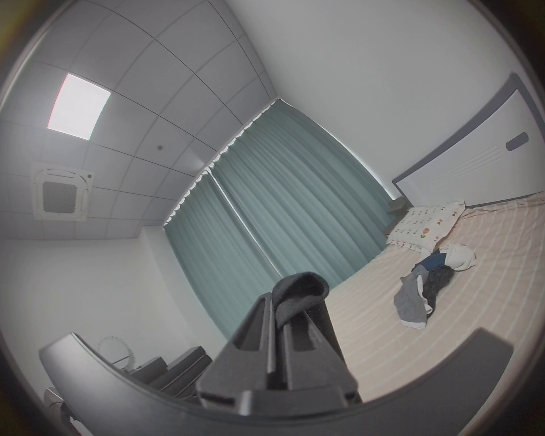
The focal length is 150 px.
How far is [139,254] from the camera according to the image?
221.1cm

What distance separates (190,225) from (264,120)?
219.6 centimetres

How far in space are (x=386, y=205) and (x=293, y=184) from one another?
3.975 feet

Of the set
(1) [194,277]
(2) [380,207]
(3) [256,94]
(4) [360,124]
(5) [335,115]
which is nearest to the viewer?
(4) [360,124]

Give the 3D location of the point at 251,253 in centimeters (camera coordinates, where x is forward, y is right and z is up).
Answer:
(203.9, -29.3, -49.3)

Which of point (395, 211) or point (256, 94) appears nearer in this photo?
point (395, 211)

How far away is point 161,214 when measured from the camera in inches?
98.33

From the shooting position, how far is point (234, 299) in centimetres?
210.3

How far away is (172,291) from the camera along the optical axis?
6.685ft

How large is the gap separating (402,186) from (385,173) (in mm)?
261

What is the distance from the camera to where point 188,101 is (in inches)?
50.86

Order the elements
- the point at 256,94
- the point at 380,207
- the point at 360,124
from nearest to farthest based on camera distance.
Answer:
the point at 360,124, the point at 380,207, the point at 256,94

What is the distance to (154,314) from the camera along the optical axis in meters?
1.744

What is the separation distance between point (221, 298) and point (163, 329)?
3.770 feet

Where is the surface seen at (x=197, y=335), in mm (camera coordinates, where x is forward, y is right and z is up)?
(1810, -1198, -1883)

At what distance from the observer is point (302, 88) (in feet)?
4.240

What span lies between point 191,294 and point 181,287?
226 millimetres

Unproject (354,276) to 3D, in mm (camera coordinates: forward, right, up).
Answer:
(1251, 795, -558)

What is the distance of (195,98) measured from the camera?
4.300ft

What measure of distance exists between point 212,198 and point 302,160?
152.0 centimetres

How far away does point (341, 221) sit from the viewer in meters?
1.676

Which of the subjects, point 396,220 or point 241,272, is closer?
point 396,220
